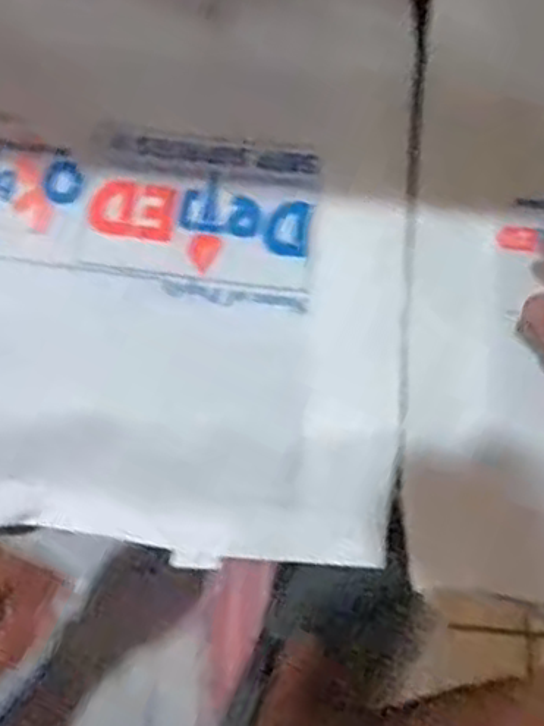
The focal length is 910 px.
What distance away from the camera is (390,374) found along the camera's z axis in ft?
1.620

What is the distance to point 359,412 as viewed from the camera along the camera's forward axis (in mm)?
493

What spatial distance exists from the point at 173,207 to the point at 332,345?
0.387ft

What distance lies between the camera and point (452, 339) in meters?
0.496

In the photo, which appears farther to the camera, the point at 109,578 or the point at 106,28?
the point at 109,578

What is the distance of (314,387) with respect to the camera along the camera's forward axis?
0.495m

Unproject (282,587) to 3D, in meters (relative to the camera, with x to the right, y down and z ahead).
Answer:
(0.008, 0.183, 0.768)

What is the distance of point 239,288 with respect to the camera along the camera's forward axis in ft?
1.645

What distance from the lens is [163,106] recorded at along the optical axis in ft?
1.766

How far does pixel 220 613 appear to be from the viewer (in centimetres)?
79.7

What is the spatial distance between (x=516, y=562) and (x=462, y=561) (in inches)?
1.06

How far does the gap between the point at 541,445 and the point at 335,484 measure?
0.110 metres

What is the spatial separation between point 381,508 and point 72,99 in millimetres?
294

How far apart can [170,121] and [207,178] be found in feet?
0.190

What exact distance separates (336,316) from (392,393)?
0.051 m

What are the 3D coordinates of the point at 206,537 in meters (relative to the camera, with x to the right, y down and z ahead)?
(-0.036, 0.093, 0.498)

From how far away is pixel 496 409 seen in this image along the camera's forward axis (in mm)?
493

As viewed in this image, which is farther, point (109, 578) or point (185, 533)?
point (109, 578)

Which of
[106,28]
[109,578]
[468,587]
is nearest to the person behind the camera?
[468,587]

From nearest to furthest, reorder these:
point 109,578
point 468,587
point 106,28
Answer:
point 468,587 < point 106,28 < point 109,578

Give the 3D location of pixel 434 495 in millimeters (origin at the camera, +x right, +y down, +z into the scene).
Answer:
(85, 68, 491)

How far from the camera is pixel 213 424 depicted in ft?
1.637
